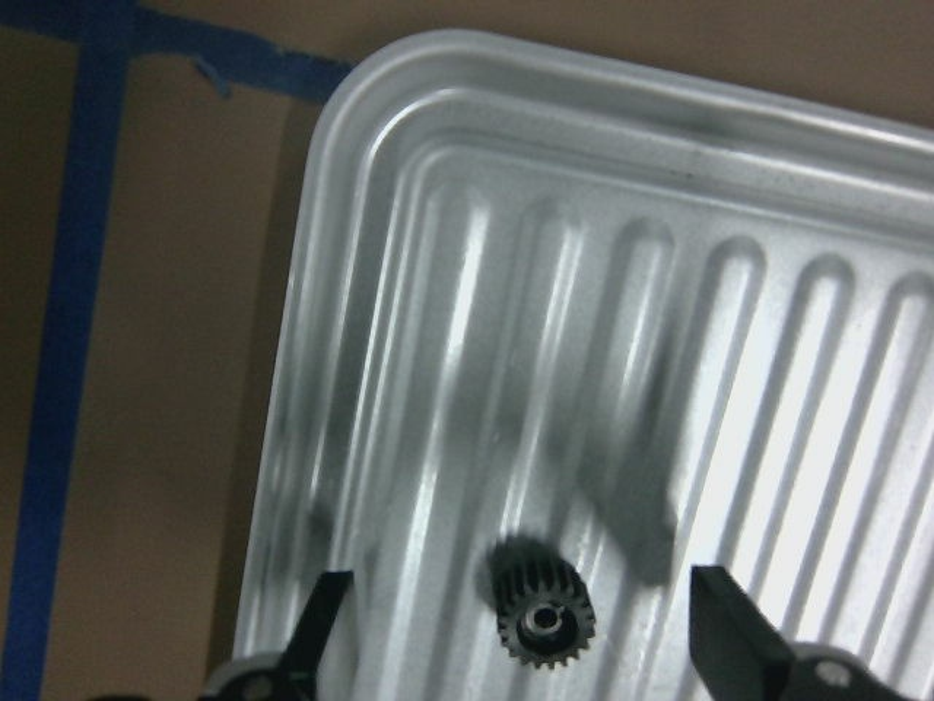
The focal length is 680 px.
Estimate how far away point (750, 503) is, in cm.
15.6
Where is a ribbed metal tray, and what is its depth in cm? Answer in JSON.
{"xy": [610, 303], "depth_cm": 14.7}
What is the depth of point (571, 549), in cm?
15.7
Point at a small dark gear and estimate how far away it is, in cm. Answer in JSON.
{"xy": [546, 619], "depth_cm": 15.6}
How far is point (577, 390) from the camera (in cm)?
15.0
